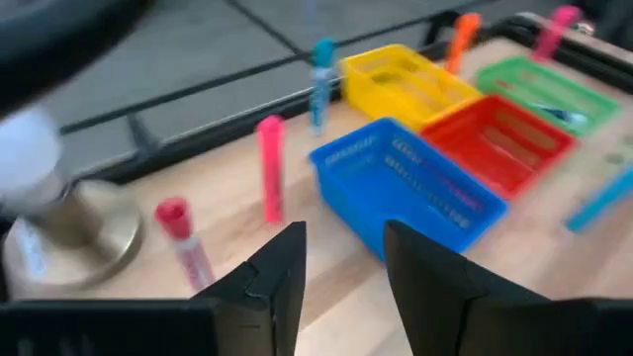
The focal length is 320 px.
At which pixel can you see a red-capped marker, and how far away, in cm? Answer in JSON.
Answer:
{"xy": [183, 237], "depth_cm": 19.0}

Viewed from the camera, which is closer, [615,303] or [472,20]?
[615,303]

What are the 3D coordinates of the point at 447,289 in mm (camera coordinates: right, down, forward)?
(27, 22, 65)

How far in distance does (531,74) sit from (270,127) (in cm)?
44.2

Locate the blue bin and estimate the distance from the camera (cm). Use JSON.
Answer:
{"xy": [415, 183], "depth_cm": 34.6}

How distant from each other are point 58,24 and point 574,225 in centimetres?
45.0

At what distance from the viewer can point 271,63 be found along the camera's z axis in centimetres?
214.0

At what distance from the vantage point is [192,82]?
1.942m

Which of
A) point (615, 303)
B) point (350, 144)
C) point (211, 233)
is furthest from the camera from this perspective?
point (350, 144)

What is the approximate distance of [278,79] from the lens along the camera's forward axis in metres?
2.027

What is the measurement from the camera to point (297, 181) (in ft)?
1.165

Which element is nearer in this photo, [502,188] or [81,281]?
[81,281]

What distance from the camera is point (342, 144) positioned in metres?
0.322

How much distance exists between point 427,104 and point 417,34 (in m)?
2.456

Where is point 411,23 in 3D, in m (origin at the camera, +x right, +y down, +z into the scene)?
(0.759, -1.282, 2.584)

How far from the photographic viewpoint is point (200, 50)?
2.188 meters

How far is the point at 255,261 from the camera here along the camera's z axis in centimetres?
7.4

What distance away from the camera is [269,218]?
31.3cm

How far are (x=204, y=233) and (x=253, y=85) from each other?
71.05 inches
